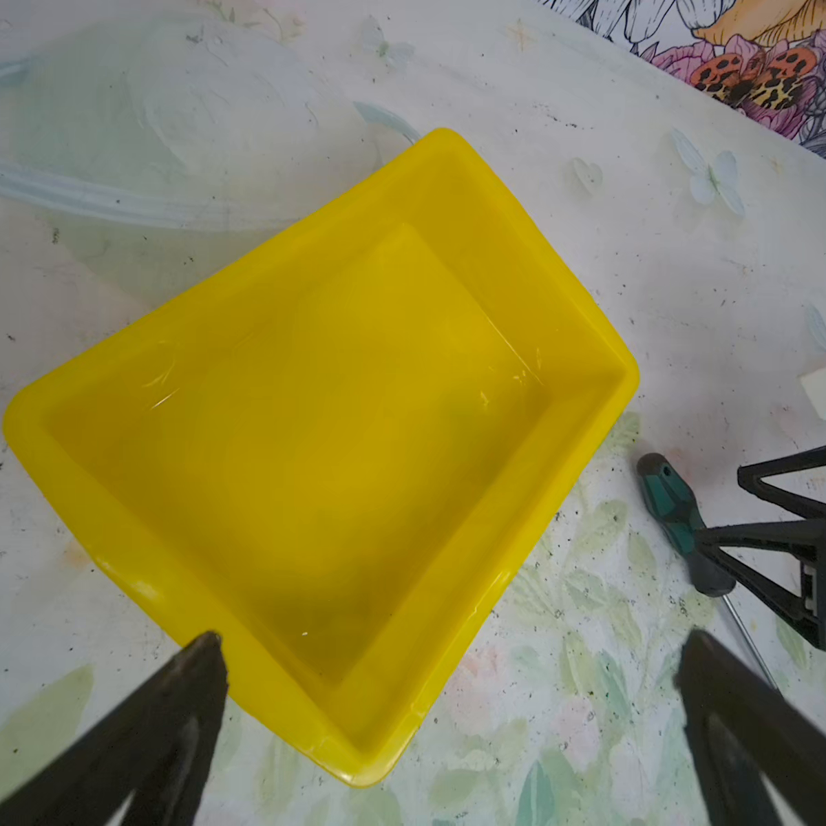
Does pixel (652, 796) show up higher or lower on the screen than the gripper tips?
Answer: lower
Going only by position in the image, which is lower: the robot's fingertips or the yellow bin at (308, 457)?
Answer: the robot's fingertips
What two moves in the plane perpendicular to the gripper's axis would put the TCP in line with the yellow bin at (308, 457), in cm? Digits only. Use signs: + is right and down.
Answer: -7.7, 5.1
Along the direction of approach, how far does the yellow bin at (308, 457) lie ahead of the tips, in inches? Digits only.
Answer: 6.0
